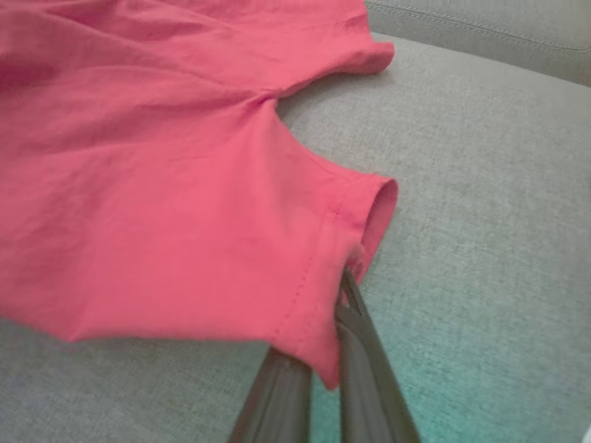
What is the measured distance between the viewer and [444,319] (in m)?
0.120

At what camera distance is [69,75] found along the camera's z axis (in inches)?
7.07

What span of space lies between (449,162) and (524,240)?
5.8cm

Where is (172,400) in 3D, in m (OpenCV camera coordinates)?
(-0.047, 0.068, 0.114)

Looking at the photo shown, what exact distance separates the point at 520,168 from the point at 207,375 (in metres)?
0.194

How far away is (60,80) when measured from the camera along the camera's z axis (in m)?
0.178

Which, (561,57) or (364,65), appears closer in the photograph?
(364,65)

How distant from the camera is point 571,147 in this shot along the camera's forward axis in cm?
17.7

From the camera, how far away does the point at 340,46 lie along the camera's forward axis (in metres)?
0.229

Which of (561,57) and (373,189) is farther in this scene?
(561,57)

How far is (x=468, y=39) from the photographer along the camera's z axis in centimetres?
38.2

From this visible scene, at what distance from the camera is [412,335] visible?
0.385ft

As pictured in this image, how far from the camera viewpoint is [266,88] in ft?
0.605

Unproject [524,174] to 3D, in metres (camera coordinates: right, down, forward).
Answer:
(0.130, -0.027, 0.162)

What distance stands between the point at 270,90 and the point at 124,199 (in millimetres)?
99

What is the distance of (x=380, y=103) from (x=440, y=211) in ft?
0.305

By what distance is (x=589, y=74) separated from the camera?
369mm

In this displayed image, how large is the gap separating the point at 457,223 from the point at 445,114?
8.8cm

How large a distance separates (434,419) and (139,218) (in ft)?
0.476

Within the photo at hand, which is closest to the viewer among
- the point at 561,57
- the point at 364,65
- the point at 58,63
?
the point at 58,63

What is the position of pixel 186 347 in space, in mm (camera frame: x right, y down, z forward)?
(-44, 52, 123)

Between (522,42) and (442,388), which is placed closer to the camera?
(442,388)

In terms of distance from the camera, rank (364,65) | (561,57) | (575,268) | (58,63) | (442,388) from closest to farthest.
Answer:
(442,388), (575,268), (58,63), (364,65), (561,57)
